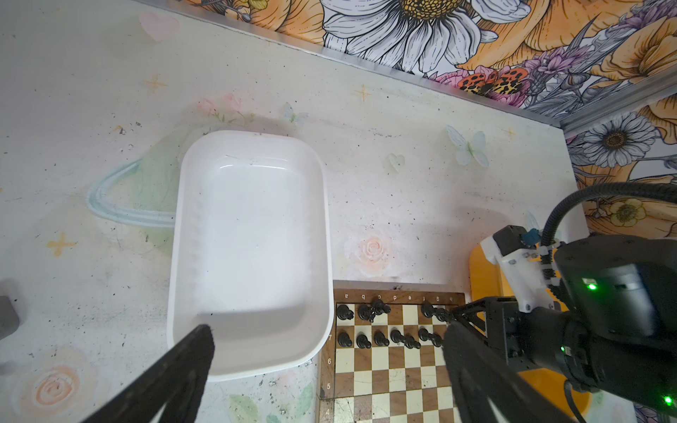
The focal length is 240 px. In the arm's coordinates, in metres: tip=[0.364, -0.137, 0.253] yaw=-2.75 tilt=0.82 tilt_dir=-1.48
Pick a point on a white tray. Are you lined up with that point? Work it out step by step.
White tray: at (250, 281)
Where the gripper would land if lowered straight down: (272, 302)
Offset right in the image ≈ -0.030 m
Offset up in the image ≈ 0.024 m
Image right, in the arm's axes = (cos(yaw), sin(yaw)) = (cos(-2.75), sin(-2.75)) = (-0.924, -0.382)
Image up, in the arm's axes = (-sin(yaw), cos(yaw)) = (0.382, -0.924)
Move = offset right × image right + offset up × image up = -0.030 × (-0.924, -0.382) + 0.024 × (0.382, -0.924) = (0.037, -0.011) m
Goal = tip + move = (0.364, -0.137) + (0.037, -0.011) = (0.401, -0.148) m
Length of the move = √(0.037² + (-0.011)²) = 0.039 m
Lined up (within 0.02 m)? 0.039 ≥ 0.02, so no
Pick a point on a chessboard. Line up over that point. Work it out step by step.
Chessboard: at (379, 382)
Where the gripper would land if lowered straight down: (272, 302)
Offset right in the image ≈ 0.143 m
Offset up in the image ≈ -0.097 m
Image right, in the arm's axes = (cos(yaw), sin(yaw)) = (cos(-2.75), sin(-2.75)) = (-0.924, -0.382)
Image up, in the arm's axes = (-sin(yaw), cos(yaw)) = (0.382, -0.924)
Move = offset right × image right + offset up × image up = 0.143 × (-0.924, -0.382) + (-0.097) × (0.382, -0.924) = (-0.169, 0.035) m
Goal = tip + move = (0.364, -0.137) + (-0.169, 0.035) = (0.195, -0.102) m
Length of the move = √((-0.169)² + 0.035²) = 0.173 m
Lined up already (within 0.02 m)? 0.173 ≥ 0.02, so no
